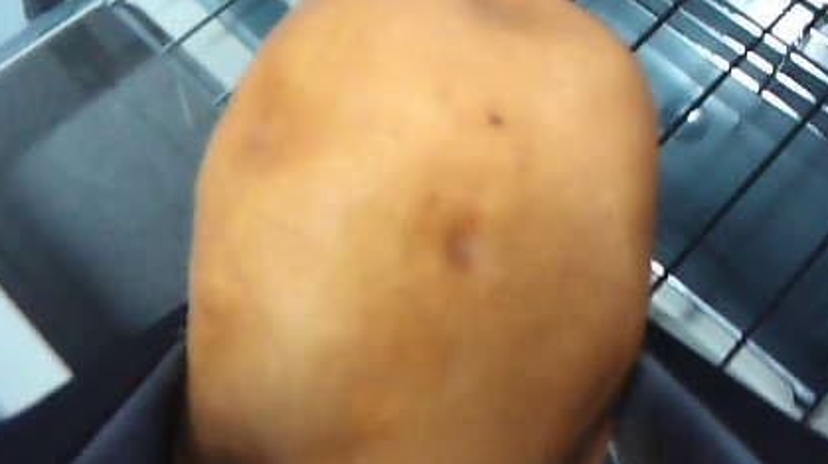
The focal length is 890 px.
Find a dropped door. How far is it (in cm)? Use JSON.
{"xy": [6, 178], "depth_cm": 31.8}
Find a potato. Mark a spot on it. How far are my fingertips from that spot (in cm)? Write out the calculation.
Where the fingertips would meet: pixel (414, 324), depth ≈ 13.4 cm
Potato: pixel (419, 277), depth ≈ 8.9 cm
Ahead = object depth − fingertip depth = 8.9 − 13.4 = -4.5 cm
Right of the fingertips ≈ 0.1 cm
Down from the fingertips ≈ -1.3 cm
Straight-line distance = √(ahead² + right² + down²) = √((-4.5)² + 0.1² + (-1.3)²) = 4.7 cm
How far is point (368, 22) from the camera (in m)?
0.098
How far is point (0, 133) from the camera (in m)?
0.324
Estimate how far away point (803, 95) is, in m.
0.319
